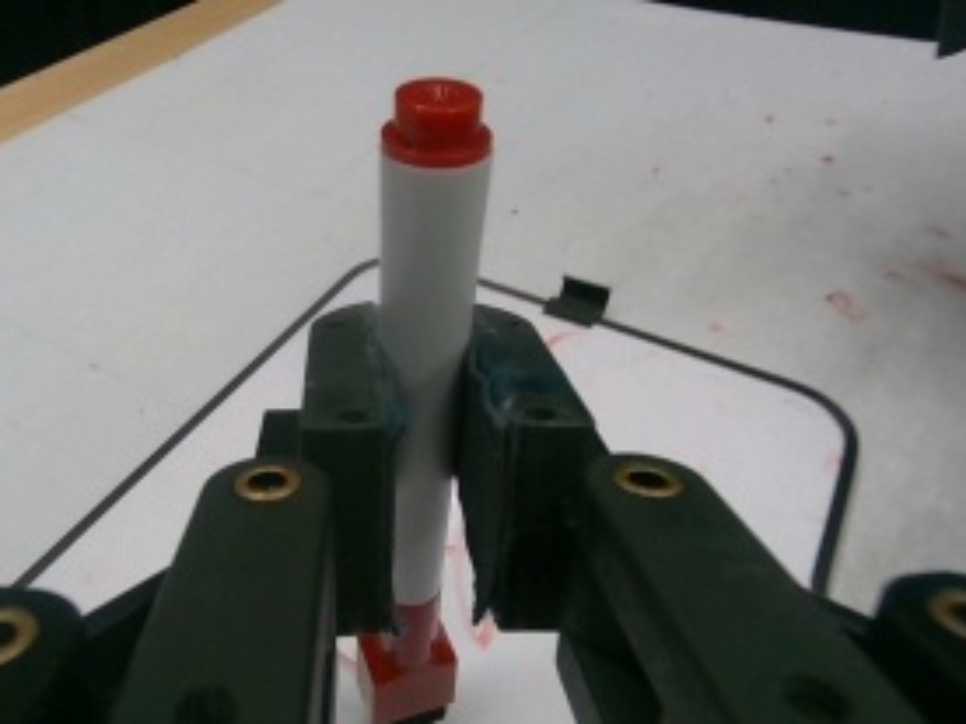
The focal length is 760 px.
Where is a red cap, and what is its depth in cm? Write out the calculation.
Location: (439, 138)
Opposite edges: (437, 78), (437, 166)
Apparent span = 166 - 78 = 88 px
True span ≈ 1.0 cm
Distance from the camera = focal length × true span / apparent span = 760 × 1.0 / 88 = 8.6 cm
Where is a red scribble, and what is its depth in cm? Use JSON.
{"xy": [841, 299], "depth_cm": 25.1}
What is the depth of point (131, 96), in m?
0.375
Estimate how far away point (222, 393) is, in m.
0.224
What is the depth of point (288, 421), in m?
0.098
